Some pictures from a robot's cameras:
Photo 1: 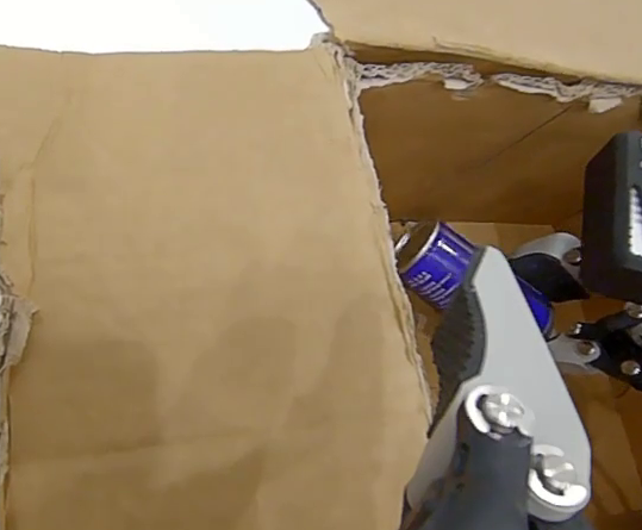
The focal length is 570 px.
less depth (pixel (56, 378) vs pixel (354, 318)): pixel (56, 378)
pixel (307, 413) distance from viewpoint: 15.4 cm
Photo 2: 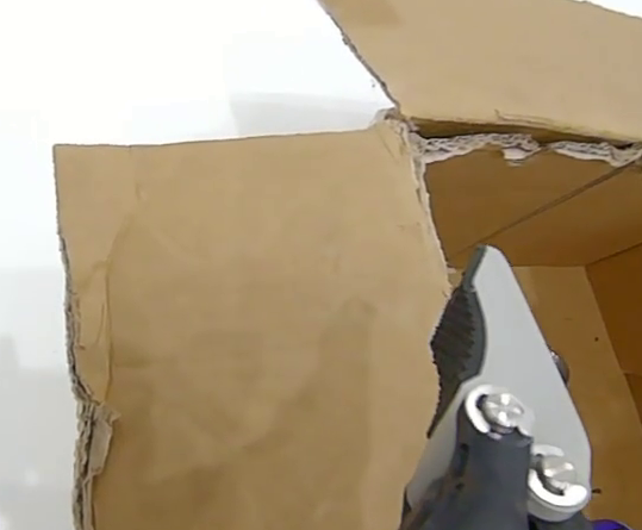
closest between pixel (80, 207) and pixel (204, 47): pixel (80, 207)
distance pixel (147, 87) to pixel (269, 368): 25.4 cm
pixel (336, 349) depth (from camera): 16.9 cm
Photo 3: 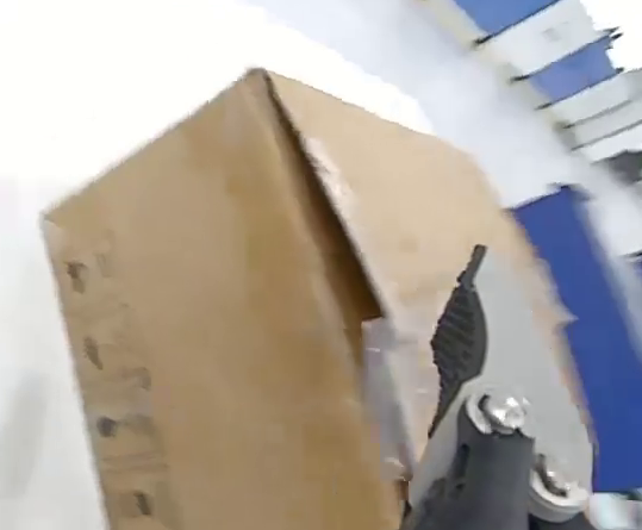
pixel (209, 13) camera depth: 53.5 cm
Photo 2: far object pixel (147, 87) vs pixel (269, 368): pixel (147, 87)
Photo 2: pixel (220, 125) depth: 36.8 cm
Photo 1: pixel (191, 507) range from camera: 13.6 cm
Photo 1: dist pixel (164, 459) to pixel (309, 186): 8.8 cm
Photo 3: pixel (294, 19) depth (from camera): 245.5 cm
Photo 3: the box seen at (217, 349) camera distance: 23.7 cm
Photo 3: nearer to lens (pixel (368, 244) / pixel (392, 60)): pixel (368, 244)
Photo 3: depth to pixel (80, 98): 35.3 cm
